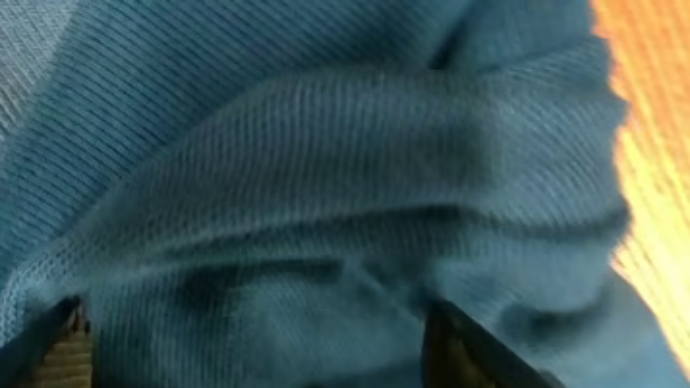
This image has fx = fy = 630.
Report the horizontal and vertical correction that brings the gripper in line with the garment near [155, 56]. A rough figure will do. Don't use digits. sixteen millimetres to the left / thirty-seven millimetres up
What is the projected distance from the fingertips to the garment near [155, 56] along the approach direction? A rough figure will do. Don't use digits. twenty-one millimetres
